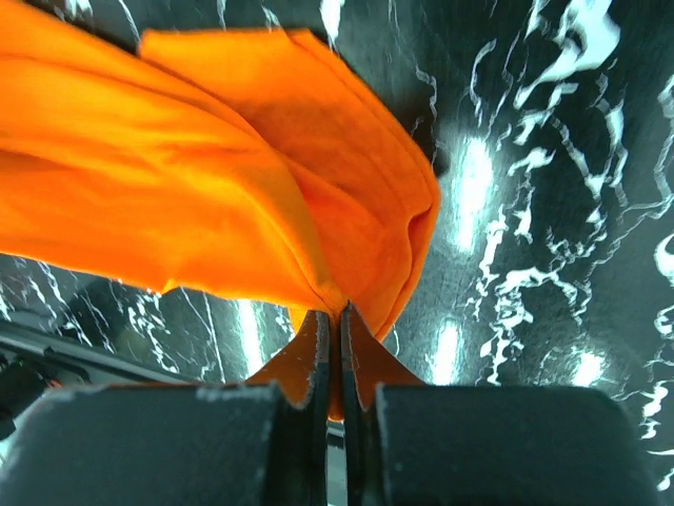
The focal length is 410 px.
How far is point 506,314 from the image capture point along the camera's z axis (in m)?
0.284

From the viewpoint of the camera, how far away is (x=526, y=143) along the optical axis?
224 mm

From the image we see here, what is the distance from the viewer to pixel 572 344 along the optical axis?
0.278 m

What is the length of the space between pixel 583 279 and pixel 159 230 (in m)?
0.280

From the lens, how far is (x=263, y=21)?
0.236 meters

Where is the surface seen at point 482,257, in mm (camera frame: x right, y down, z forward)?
(92, 0, 268)

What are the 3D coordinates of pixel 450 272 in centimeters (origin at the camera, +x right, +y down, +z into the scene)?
(7.4, 1.0, 28.1)

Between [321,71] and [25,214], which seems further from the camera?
[25,214]

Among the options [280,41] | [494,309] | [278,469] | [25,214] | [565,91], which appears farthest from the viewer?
[25,214]

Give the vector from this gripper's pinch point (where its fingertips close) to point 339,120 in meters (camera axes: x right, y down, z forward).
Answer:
(0.001, -0.103, 0.102)

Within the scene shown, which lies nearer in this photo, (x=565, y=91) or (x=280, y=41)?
(x=565, y=91)

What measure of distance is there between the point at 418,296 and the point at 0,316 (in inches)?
22.49

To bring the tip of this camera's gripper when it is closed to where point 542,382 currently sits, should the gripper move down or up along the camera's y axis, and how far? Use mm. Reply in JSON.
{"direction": "down", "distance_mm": 73}

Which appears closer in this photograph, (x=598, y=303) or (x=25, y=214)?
(x=598, y=303)

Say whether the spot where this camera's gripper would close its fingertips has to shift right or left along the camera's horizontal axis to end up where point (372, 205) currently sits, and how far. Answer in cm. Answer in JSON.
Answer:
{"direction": "right", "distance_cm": 2.0}

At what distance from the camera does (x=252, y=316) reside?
37.4 cm

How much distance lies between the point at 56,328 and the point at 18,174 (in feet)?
0.903

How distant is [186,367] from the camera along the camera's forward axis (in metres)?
0.456

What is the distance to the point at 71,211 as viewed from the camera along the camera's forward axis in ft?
1.015

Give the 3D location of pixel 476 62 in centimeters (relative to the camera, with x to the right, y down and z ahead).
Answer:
(7.0, -10.1, 21.1)

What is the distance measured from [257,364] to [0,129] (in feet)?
0.943

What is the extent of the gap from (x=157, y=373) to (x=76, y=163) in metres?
0.277

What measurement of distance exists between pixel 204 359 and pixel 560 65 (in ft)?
1.316

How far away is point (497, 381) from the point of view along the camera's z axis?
12.48 inches

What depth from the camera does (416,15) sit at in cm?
20.9

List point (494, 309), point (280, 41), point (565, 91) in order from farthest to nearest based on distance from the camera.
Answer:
point (494, 309) > point (280, 41) > point (565, 91)

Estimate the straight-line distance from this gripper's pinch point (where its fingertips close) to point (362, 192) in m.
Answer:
0.115
